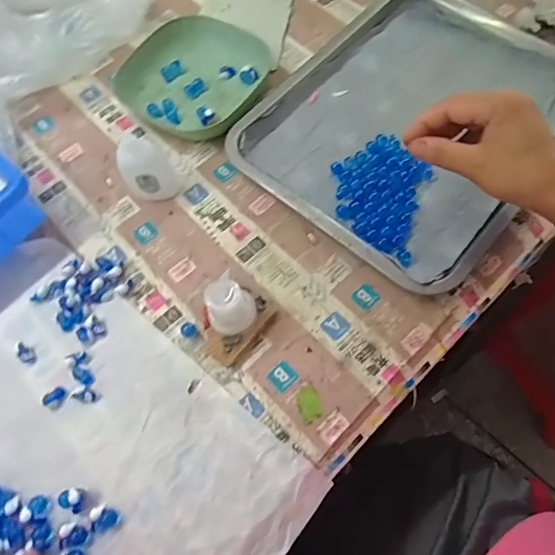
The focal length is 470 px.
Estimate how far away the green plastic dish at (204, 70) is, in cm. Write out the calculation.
Edge pixels: (244, 30), (154, 129)
Real size ≈ 14.5 cm
Apparent size = √((244 − 154)² + (129 − 30)²) = 134 px
Depth = focal length × real size ÷ apparent size = 470 × 14.5 ÷ 134 = 50.9 cm
